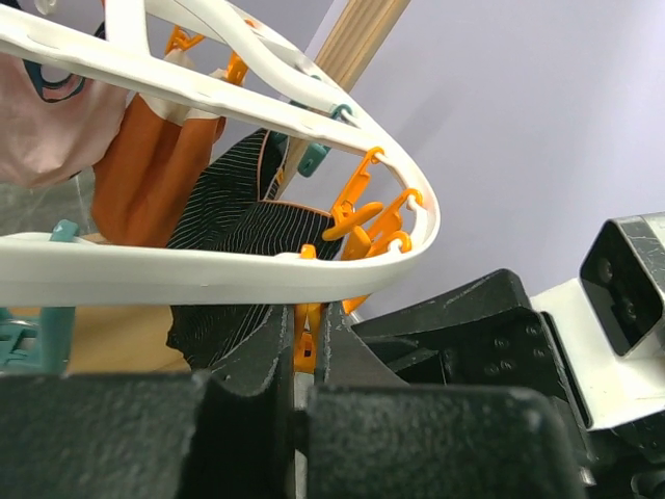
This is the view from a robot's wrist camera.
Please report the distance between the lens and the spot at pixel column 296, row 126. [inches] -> 9.0 inches.
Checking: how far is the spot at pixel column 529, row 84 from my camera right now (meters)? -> 0.595 meters.
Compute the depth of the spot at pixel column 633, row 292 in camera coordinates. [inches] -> 5.8 inches.
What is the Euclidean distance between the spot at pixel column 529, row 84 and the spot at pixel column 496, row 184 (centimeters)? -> 15.4 centimeters.
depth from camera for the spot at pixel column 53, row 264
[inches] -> 3.2 inches.
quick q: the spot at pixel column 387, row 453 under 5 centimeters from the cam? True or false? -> True.
